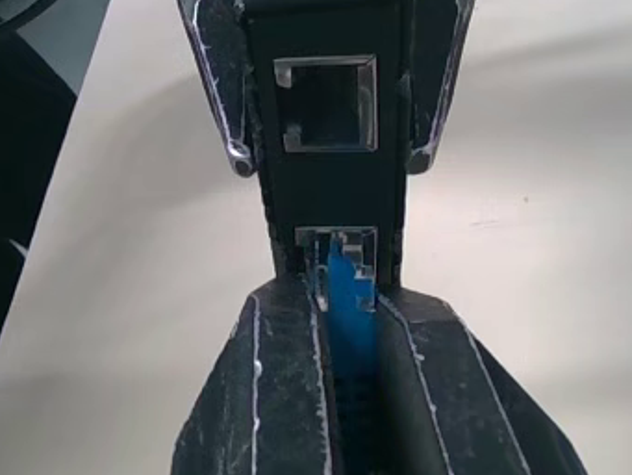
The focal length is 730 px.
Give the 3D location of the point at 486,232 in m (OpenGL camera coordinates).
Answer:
(0.060, 0.002, -0.261)

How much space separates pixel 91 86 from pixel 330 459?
1.257 feet

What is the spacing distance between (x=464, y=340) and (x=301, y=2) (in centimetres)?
3.9

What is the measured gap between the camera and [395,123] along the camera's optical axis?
0.282 feet

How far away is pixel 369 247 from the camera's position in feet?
0.320

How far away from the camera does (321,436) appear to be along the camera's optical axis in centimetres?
6.2

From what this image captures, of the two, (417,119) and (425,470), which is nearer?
(425,470)

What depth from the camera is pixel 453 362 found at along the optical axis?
0.237 ft

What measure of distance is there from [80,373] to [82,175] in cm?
11.4

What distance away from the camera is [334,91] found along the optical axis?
0.277 ft

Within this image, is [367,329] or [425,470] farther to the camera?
[367,329]

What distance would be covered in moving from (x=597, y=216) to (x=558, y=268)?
2.4cm

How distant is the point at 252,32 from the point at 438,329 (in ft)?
0.124

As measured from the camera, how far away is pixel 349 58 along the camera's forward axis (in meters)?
0.082

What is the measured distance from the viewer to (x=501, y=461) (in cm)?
6.3

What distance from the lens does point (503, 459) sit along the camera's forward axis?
0.206 ft

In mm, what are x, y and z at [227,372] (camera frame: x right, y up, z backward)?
(-9, -14, -74)

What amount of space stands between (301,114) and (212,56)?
1.6cm

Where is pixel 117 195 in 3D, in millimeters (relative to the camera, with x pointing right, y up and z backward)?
(-94, 20, -343)

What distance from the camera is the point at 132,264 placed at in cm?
31.2
